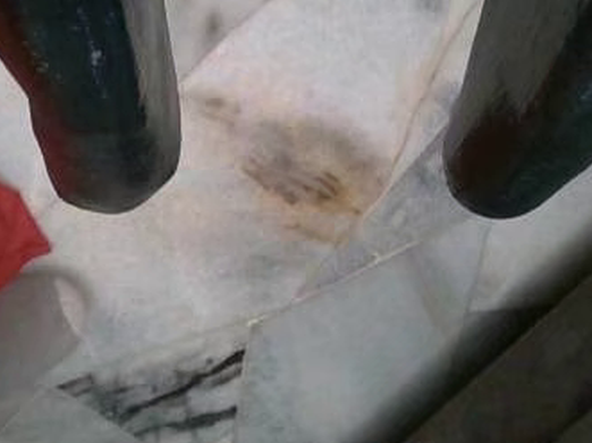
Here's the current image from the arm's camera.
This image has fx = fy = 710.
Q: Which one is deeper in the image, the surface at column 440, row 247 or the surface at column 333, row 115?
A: surface at column 440, row 247
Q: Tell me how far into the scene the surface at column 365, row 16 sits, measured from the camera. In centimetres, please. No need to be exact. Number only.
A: 68
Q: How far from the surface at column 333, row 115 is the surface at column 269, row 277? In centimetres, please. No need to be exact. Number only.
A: 19
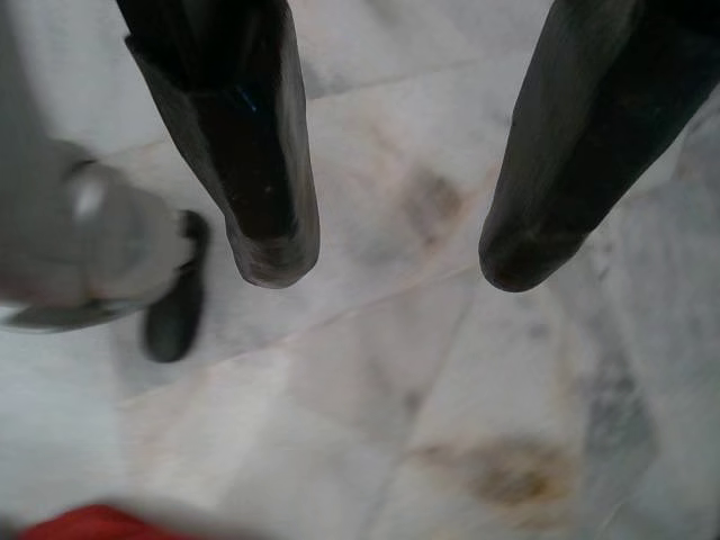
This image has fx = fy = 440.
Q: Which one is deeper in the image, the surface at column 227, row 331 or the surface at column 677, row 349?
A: surface at column 677, row 349
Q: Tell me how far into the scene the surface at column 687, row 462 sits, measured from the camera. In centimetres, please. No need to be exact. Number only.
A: 78
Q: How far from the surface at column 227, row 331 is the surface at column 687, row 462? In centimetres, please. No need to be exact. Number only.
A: 82
